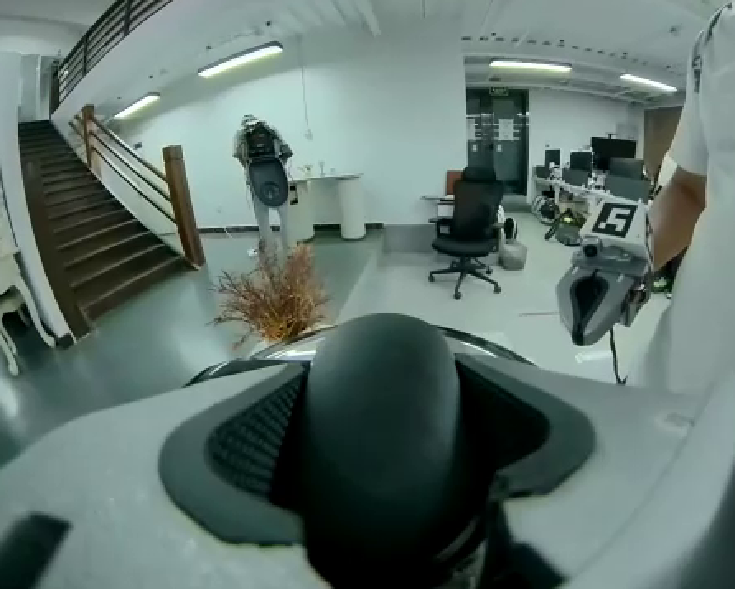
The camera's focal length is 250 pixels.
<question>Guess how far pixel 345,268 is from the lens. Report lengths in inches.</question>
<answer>86.6 inches.</answer>
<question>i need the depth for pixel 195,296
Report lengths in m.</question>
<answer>1.904 meters.</answer>
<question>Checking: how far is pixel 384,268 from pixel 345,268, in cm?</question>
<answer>70.9 centimeters.</answer>
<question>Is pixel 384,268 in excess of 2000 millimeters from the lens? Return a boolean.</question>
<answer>True</answer>
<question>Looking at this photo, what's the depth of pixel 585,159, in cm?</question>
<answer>252.5 centimeters.</answer>
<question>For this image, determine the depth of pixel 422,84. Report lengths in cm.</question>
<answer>215.9 centimeters.</answer>
